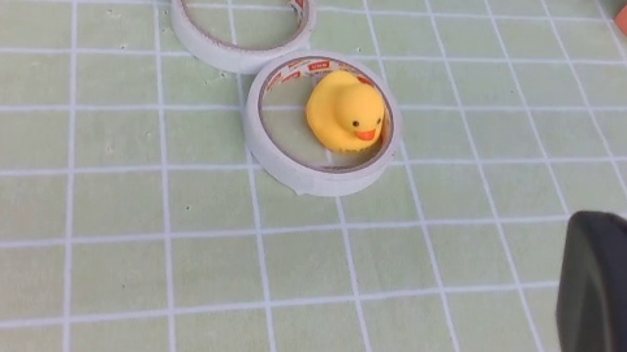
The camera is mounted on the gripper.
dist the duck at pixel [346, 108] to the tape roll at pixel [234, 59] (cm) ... 8
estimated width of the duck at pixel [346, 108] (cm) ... 5
